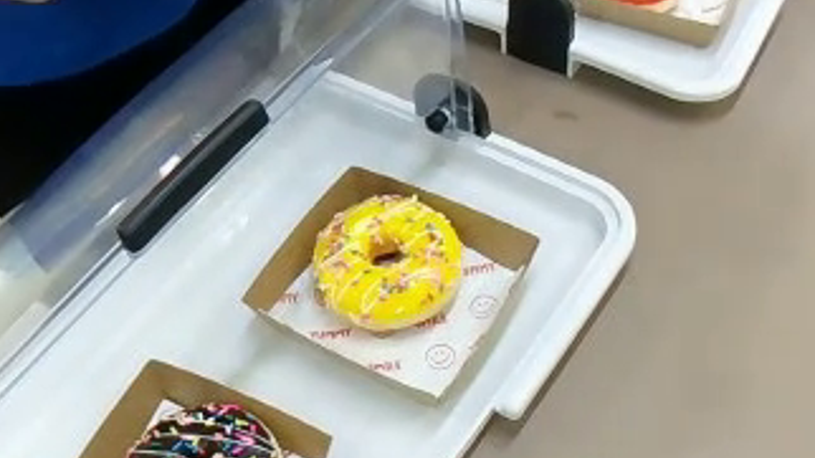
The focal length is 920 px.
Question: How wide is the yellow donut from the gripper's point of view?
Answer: 9.1 cm

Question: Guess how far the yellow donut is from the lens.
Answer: 57.4 cm

